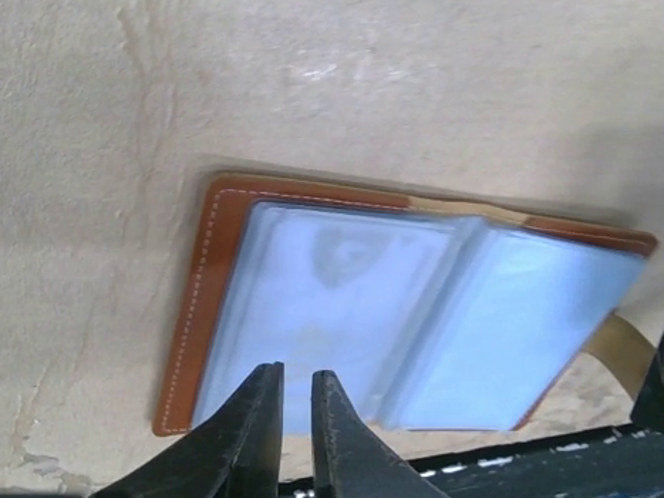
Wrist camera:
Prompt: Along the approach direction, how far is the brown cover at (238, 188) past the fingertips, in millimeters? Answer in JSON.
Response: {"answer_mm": 40}

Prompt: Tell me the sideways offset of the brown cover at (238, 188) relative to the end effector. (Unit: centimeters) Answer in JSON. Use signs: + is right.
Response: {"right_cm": -1.5}

